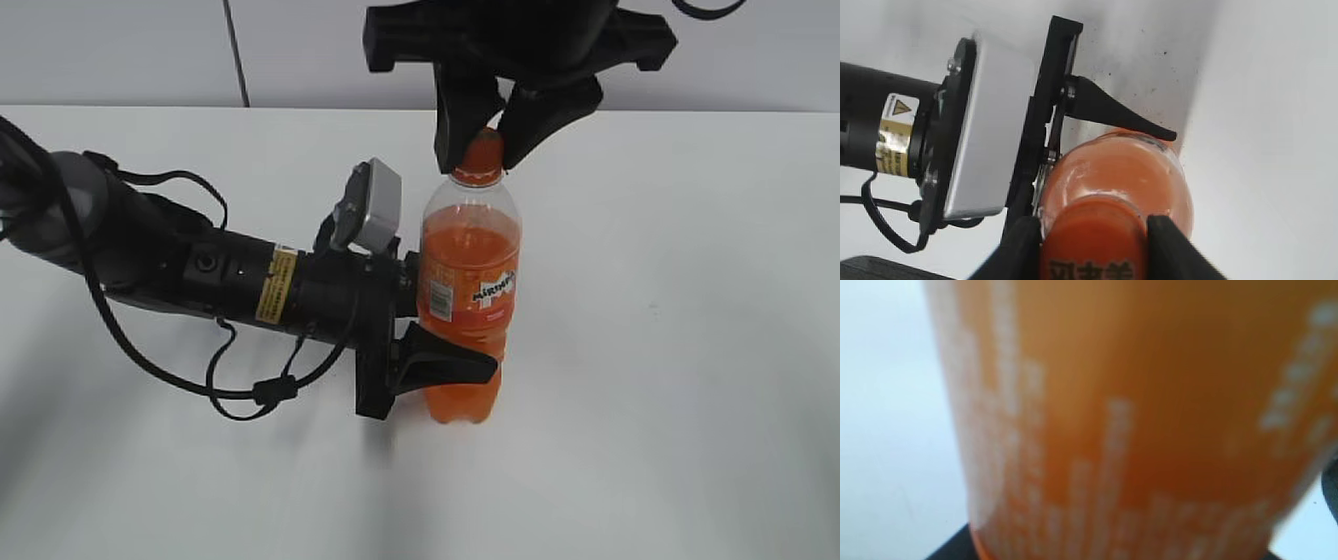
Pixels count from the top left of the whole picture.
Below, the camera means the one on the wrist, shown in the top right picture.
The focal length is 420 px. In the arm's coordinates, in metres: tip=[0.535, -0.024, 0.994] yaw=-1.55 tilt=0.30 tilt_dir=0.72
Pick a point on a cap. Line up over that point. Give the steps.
Cap: pixel (1093, 273)
Spot straight below the gripper: (1095, 247)
Offset right in the picture ~ 0.000 m
Offset up in the picture ~ -0.007 m
Picture right, in the arm's axes = (cos(yaw), sin(yaw)) = (cos(-1.55), sin(-1.55)) = (0.021, -1.000)
Picture up, in the arm's axes = (-sin(yaw), cos(yaw)) = (1.000, 0.021)
Move = offset right * picture right + offset up * picture up = 0.000 * (0.021, -1.000) + (-0.007) * (1.000, 0.021) = (-0.007, 0.000) m
Goal = tip + move = (0.535, -0.024) + (-0.007, 0.000) = (0.528, -0.024) m
Distance to move = sqrt((-0.007)**2 + 0.000**2) = 0.007 m
Lined up already (within 0.02 m)? 0.007 < 0.02, so yes
